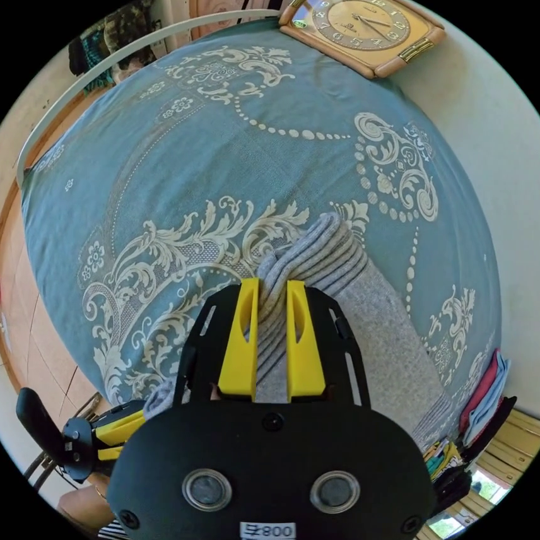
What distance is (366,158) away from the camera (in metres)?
0.224

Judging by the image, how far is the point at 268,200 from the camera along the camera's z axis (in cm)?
20.0

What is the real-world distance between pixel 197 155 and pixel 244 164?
0.064m

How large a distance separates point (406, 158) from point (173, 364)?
0.496 metres

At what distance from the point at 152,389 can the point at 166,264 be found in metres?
0.156

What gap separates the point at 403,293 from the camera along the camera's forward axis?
221 millimetres

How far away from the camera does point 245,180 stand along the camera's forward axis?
19.9 centimetres

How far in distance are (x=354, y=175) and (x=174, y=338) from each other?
0.317 meters

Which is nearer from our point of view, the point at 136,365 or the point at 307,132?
the point at 136,365

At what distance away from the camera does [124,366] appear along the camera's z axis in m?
0.157

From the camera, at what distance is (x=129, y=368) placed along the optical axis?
6.22 inches

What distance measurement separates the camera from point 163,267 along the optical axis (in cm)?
18.1

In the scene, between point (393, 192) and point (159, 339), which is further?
point (393, 192)

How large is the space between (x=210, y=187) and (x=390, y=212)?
25.4cm

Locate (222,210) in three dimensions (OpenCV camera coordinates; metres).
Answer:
(-0.054, -0.069, 0.194)

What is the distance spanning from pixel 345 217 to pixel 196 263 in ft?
0.621

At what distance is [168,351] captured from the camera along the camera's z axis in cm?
17.0

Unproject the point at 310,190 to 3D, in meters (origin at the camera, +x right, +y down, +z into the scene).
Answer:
(0.051, -0.100, 0.209)

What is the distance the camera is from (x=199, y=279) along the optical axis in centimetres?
18.3

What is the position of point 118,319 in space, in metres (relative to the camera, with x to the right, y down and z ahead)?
(-0.191, 0.057, 0.167)
